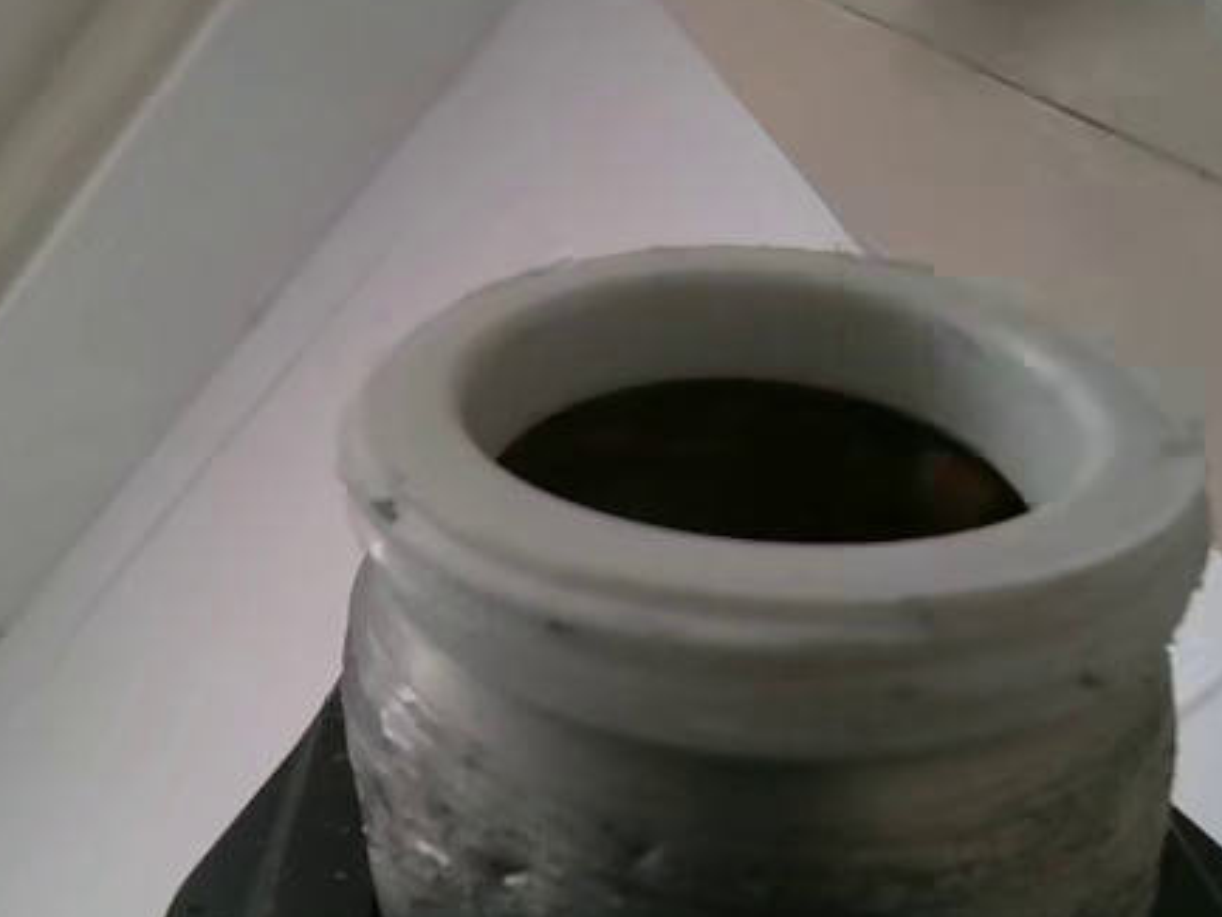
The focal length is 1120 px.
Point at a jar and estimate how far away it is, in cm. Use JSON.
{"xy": [864, 845], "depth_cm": 5.3}
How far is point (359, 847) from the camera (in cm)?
6.6
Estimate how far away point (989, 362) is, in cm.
6.1
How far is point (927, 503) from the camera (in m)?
0.07
